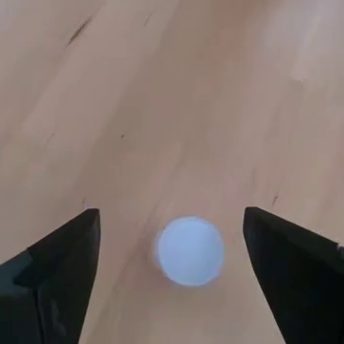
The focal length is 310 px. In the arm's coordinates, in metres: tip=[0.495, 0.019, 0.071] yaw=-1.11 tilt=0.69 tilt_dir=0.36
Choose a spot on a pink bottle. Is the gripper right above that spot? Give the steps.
Pink bottle: pixel (189, 250)
Spot straight below the gripper: (173, 231)
Gap right in the picture ≈ 0.006 m
Gap up in the picture ≈ -0.008 m
Picture right, in the arm's axes = (cos(yaw), sin(yaw)) = (cos(-1.11), sin(-1.11)) = (0.445, -0.896)
Picture up, in the arm's axes = (-sin(yaw), cos(yaw)) = (0.896, 0.445)
Move = gap right · picture right + gap up · picture up = 0.006 · (0.445, -0.896) + (-0.008) · (0.896, 0.445) = (-0.004, -0.009) m
Goal = tip + move = (0.495, 0.019) + (-0.004, -0.009) = (0.491, 0.010) m
Length of the move = √((-0.004)² + (-0.009)²) = 0.010 m
Lined up (within 0.02 m)? 0.010 < 0.02, so yes
